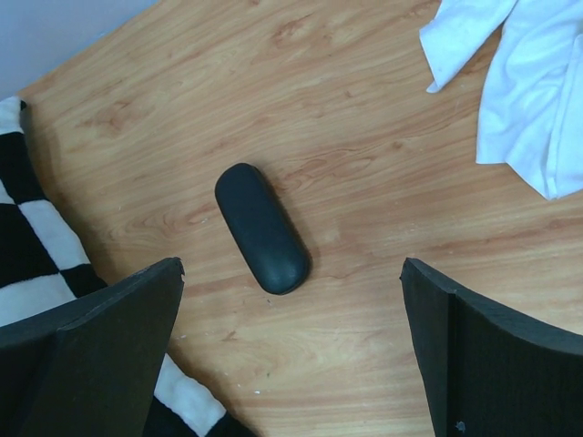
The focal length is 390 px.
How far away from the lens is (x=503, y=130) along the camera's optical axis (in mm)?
334

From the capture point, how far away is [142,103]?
23.22 inches

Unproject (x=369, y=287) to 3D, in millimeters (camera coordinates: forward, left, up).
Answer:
(400, -80, -71)

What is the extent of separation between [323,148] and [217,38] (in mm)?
233

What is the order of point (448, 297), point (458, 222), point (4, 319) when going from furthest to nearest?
point (4, 319)
point (458, 222)
point (448, 297)

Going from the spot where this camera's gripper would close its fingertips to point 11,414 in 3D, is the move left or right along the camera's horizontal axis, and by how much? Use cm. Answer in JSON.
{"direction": "left", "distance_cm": 4.6}

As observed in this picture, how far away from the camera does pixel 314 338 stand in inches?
16.69

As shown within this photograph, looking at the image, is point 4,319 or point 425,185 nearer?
point 425,185

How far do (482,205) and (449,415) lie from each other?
0.976 feet

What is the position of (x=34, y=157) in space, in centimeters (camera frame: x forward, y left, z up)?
(71.0, 45.9, 10.8)

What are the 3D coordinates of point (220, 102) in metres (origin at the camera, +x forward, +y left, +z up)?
(0.517, 0.092, 0.153)

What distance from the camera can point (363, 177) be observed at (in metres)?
0.415

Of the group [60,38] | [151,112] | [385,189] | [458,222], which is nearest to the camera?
[458,222]

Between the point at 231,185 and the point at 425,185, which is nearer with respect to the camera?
the point at 425,185

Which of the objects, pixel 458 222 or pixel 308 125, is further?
pixel 308 125

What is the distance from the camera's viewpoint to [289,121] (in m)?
0.465

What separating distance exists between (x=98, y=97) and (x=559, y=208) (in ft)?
2.144

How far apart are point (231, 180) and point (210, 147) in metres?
0.090

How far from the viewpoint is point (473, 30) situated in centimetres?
34.5

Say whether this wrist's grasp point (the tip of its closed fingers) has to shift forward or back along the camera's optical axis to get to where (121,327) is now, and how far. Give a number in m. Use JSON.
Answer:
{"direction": "back", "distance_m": 0.047}

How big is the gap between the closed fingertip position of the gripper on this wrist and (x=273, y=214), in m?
0.279

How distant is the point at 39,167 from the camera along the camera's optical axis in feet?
2.295

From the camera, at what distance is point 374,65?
1.375ft

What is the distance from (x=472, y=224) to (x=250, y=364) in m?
0.290

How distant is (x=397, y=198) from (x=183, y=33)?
395 millimetres

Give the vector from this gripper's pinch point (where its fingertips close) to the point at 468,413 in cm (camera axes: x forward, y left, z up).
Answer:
(-6.1, -4.1, -2.7)

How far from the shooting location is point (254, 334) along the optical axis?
460 millimetres
